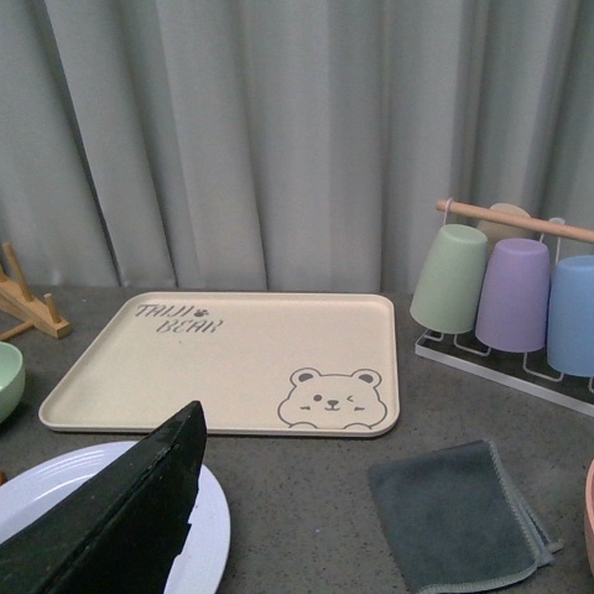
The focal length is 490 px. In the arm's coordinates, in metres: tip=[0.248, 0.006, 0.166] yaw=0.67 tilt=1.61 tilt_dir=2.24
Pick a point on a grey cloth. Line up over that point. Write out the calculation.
Grey cloth: at (458, 515)
Where the gripper would land: below the image
Offset right in the image ≈ 0.068 m
Offset up in the image ≈ 0.199 m
Image right, in the arm's axes = (cos(yaw), sin(yaw)) = (cos(0.67), sin(0.67)) = (0.784, 0.621)
Image up, in the arm's axes = (-sin(yaw), cos(yaw)) = (-0.621, 0.784)
Move = offset right × image right + offset up × image up = 0.068 × (0.784, 0.621) + 0.199 × (-0.621, 0.784) = (-0.070, 0.198) m
New position = tip + move = (0.248, 0.006) + (-0.070, 0.198) = (0.178, 0.204) m
Length of the move = √((-0.070)² + 0.198²) = 0.210 m
Lined up already (within 0.02 m)? 0.210 ≥ 0.02, so no
